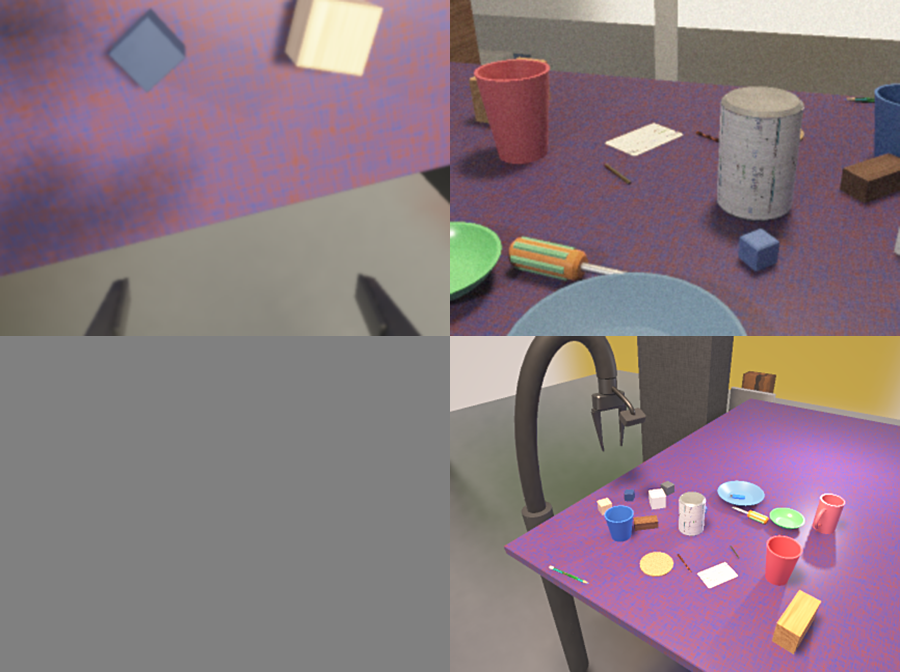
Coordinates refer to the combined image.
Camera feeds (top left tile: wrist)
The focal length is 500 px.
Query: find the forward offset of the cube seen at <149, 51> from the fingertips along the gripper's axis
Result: 156 mm along the approach axis.
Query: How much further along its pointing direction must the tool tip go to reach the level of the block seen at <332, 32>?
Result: I'd say 153 mm.
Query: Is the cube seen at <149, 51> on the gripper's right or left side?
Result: Left, that's it.
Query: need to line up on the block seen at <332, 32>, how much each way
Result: 57 mm right and 37 mm up to line up with the block seen at <332, 32>.
